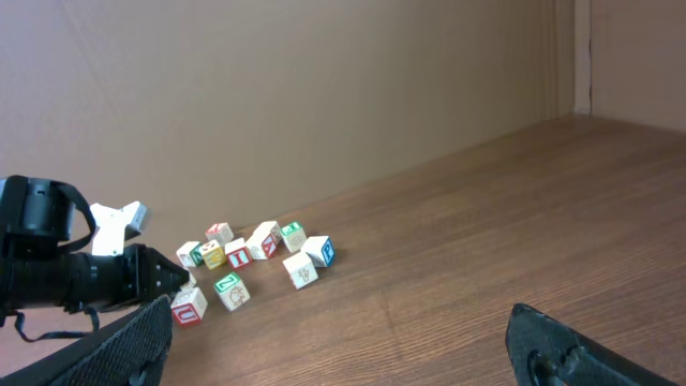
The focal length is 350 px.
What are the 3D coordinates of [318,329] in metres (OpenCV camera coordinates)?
(-0.021, 0.143, 0.362)

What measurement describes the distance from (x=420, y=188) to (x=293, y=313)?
0.976 ft

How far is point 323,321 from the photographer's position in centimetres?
37.1

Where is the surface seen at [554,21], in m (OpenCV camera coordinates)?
(0.377, -0.298, 0.603)

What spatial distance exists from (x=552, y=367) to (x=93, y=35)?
0.639 metres

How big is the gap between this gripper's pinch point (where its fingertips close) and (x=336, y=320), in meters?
0.290

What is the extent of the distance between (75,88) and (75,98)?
14 millimetres

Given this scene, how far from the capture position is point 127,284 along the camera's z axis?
0.392 m

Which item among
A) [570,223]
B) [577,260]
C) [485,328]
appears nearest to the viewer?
[485,328]

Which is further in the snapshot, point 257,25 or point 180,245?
point 180,245

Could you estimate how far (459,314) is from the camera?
32.6cm

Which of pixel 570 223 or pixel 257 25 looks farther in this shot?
pixel 257 25

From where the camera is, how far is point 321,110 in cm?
59.1

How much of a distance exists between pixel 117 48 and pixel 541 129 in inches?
28.53

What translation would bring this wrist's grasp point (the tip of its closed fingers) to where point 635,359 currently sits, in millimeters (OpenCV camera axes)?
(212, 85, 152)

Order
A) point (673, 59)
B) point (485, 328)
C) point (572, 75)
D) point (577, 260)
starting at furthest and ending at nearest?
point (572, 75) > point (673, 59) > point (577, 260) > point (485, 328)

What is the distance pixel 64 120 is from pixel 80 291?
1.050 feet

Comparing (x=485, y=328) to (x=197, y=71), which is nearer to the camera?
(x=485, y=328)

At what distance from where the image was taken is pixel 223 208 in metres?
0.623

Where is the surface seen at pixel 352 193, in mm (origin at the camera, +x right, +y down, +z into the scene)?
(23, 2, 637)

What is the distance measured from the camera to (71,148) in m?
0.546

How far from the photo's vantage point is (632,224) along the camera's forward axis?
1.188 feet

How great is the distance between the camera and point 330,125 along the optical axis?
0.603 metres

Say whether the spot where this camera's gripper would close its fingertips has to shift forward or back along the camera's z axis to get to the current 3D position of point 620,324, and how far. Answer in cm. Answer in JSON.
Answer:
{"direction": "forward", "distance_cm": 17.7}

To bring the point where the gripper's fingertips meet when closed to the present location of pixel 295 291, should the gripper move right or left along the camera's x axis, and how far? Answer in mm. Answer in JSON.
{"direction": "left", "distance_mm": 54}

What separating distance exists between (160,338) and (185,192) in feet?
1.835

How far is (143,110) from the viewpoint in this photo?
545 mm
